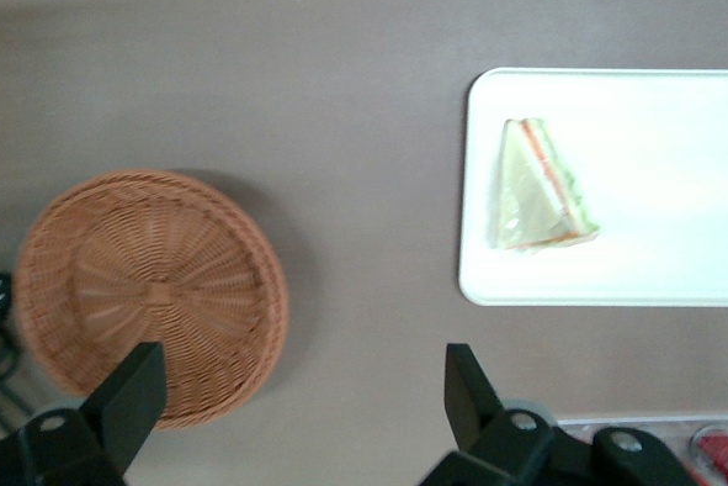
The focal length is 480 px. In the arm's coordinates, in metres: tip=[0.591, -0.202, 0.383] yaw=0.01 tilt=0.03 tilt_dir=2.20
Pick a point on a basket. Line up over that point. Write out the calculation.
Basket: pixel (158, 290)
Going straight down, the gripper lands at: (337, 194)
Gap right in the image: about -0.205 m
Gap up in the image: about -0.105 m
Image right, in the arm's axes = (cos(yaw), sin(yaw)) = (cos(0.01), sin(0.01)) = (1.000, 0.010)
Image up, in the arm's axes = (-sin(yaw), cos(yaw)) = (-0.010, 1.000)
Move = gap right * image right + gap up * image up = -0.205 * (1.000, 0.010) + (-0.105) * (-0.010, 1.000) = (-0.204, -0.107) m
New position = tip + move = (0.591, -0.202) + (-0.204, -0.107) = (0.387, -0.309) m
Distance to move = sqrt((-0.204)^2 + (-0.107)^2) = 0.230 m
Lined up before the move (within 0.02 m)? 0.230 >= 0.02, so no
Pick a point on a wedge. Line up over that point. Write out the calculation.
Wedge: pixel (540, 190)
Going straight down, the gripper lands at: (337, 194)
Gap right in the image: about 0.199 m
Gap up in the image: about 0.012 m
Image right, in the arm's axes = (cos(yaw), sin(yaw)) = (cos(0.01), sin(0.01)) = (1.000, 0.010)
Image up, in the arm's axes = (-sin(yaw), cos(yaw)) = (-0.010, 1.000)
Move = gap right * image right + gap up * image up = 0.199 * (1.000, 0.010) + 0.012 * (-0.010, 1.000) = (0.199, 0.014) m
New position = tip + move = (0.591, -0.202) + (0.199, 0.014) = (0.790, -0.188) m
Distance to move = sqrt(0.199^2 + 0.014^2) = 0.199 m
Lined up before the move (within 0.02 m)? 0.199 >= 0.02, so no
